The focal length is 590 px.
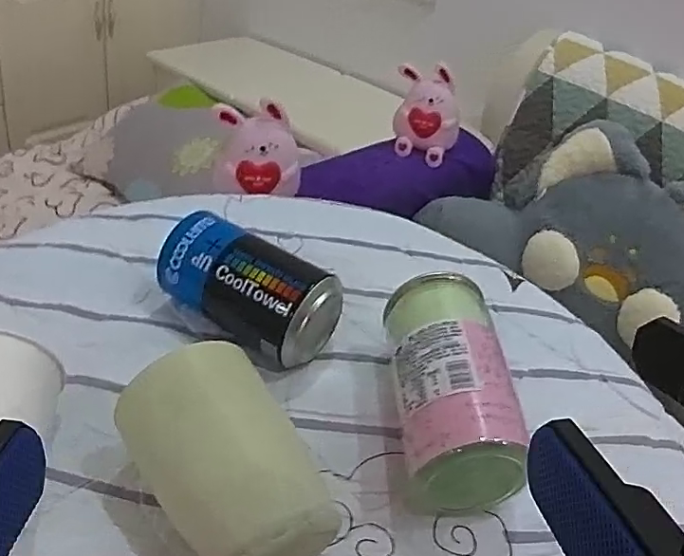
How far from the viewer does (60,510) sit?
0.843ft

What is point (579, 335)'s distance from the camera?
426mm

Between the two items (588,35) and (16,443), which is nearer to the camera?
(16,443)

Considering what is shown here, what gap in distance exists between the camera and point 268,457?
239mm

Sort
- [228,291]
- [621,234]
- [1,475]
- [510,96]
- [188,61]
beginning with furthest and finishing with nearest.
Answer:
[188,61], [510,96], [621,234], [228,291], [1,475]

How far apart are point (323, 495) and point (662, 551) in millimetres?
187

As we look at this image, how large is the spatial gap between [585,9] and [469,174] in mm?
477

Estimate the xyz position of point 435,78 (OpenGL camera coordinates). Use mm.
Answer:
(161, 330, -927)

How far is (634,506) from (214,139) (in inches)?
46.88

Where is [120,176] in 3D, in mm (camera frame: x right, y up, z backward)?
(-494, 229, -1234)

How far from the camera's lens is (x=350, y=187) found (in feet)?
2.834

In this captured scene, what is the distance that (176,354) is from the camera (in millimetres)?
261

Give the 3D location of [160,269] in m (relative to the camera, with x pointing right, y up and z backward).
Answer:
(-0.119, 0.005, -0.371)

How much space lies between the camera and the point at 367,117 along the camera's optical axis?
54.18 inches

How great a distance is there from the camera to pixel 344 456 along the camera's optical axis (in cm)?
31.7

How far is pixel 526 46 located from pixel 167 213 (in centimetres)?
85.0

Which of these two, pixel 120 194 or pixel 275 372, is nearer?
pixel 275 372

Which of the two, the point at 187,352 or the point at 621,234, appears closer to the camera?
the point at 187,352

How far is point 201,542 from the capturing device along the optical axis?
226 mm

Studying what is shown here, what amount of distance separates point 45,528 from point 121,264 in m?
0.222

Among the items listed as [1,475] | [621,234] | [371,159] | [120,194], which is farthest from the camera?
[120,194]

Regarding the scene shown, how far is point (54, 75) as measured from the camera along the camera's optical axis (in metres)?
1.743

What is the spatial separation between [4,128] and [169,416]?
1.886 meters
